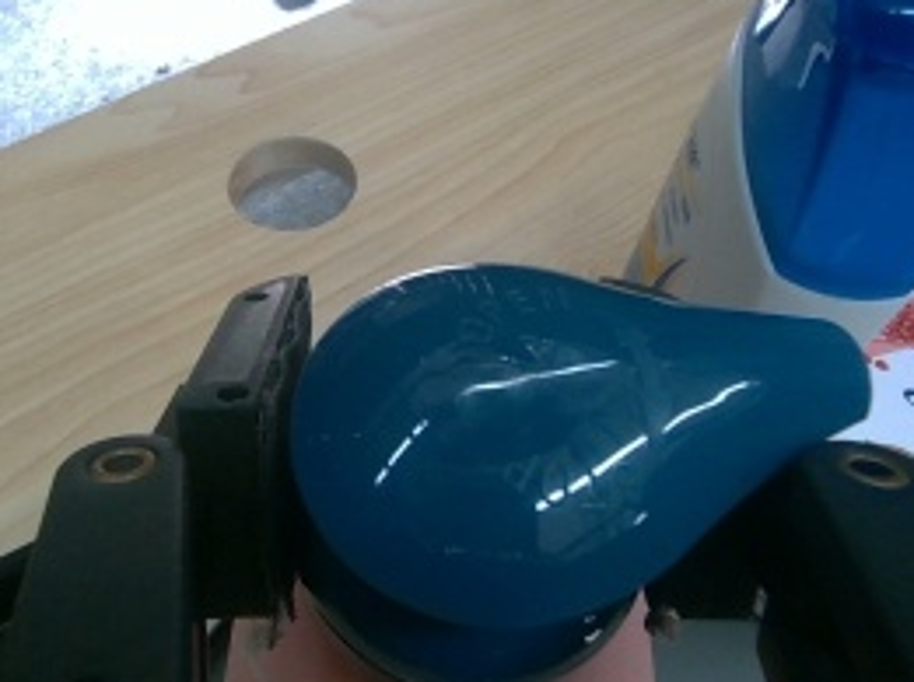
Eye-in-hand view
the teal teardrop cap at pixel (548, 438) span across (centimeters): 4.9
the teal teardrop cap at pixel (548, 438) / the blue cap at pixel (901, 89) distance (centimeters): 6.3
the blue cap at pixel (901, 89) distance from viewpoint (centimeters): 8.9
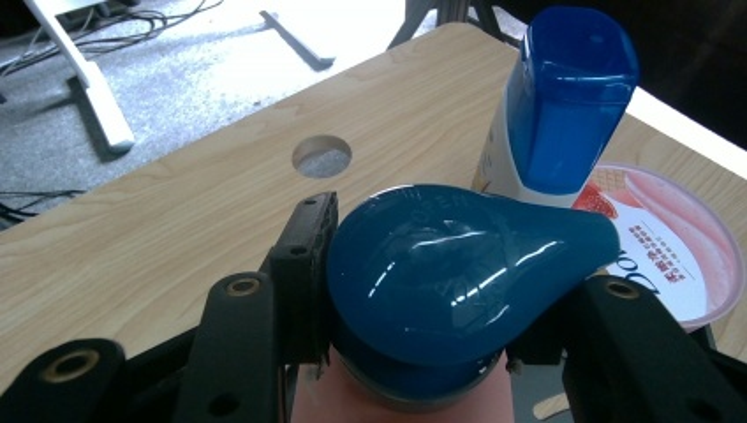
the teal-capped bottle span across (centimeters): 4.9
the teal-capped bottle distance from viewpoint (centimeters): 7.2
